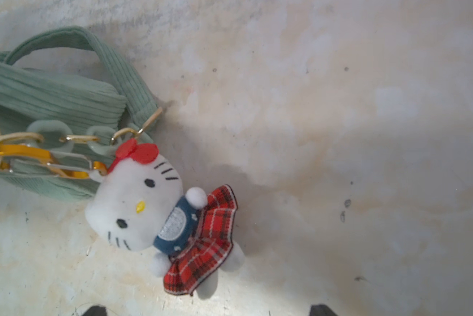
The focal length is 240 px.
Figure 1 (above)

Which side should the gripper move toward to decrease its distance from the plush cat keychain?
left
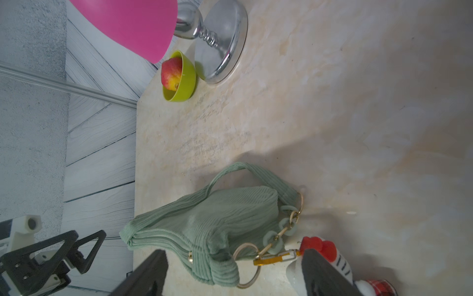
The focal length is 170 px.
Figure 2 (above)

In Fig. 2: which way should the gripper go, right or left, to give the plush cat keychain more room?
left
